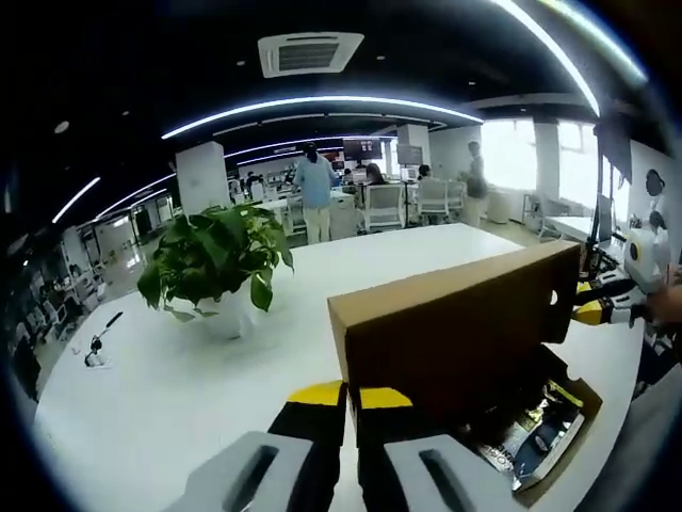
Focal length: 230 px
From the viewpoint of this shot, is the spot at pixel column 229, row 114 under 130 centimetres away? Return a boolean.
false
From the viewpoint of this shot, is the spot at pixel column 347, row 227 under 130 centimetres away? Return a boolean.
false
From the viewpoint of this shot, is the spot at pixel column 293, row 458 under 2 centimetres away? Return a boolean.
false
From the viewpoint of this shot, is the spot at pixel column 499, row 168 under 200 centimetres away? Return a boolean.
false
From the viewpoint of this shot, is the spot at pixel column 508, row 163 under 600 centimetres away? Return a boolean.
true
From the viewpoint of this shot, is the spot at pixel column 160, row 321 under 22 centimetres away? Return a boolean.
false
